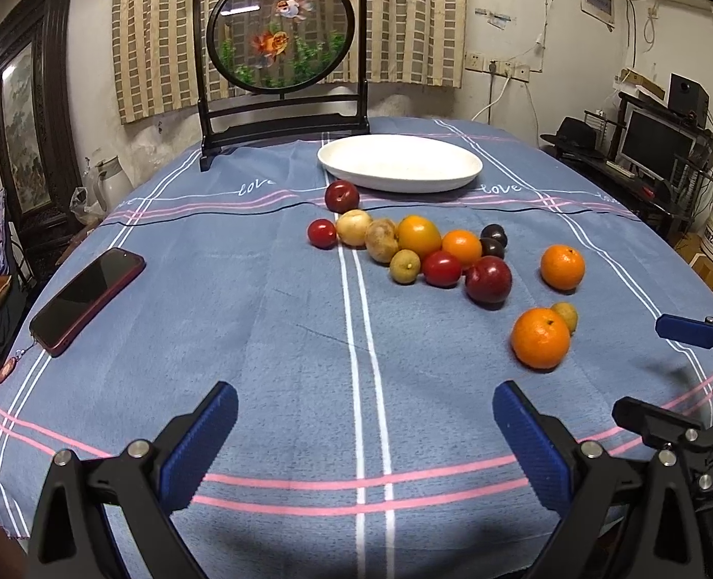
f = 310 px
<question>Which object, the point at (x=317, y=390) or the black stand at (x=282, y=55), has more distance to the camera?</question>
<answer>black stand at (x=282, y=55)</answer>
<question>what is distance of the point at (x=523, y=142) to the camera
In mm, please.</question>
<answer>651</answer>
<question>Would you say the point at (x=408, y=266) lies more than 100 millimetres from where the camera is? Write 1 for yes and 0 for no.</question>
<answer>1</answer>
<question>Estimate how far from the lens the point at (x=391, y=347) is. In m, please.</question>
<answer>0.213</answer>
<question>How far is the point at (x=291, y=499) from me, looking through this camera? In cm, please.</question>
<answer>12.5</answer>
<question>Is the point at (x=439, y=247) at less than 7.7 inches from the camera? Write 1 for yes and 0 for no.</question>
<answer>0</answer>
